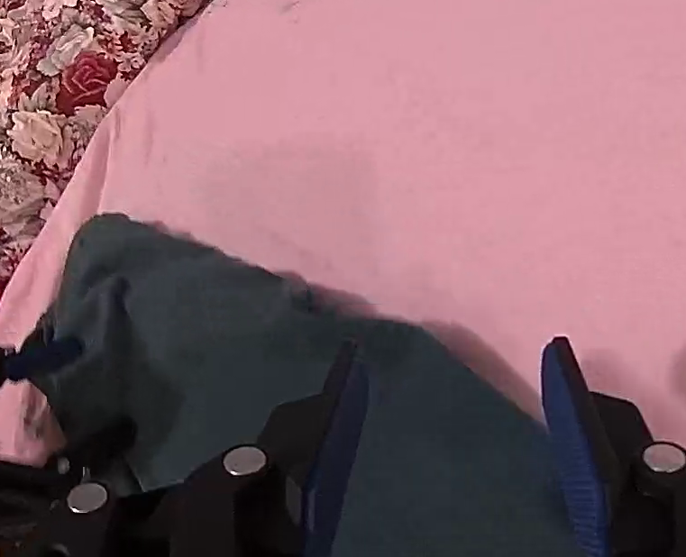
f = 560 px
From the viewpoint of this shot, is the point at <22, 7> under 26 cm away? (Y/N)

N

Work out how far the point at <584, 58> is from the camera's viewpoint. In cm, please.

24.5

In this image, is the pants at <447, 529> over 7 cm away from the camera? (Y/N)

Y

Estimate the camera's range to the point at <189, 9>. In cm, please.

57.3

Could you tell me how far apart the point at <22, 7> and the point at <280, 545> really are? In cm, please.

82.1

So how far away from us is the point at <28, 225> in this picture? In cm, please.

51.5

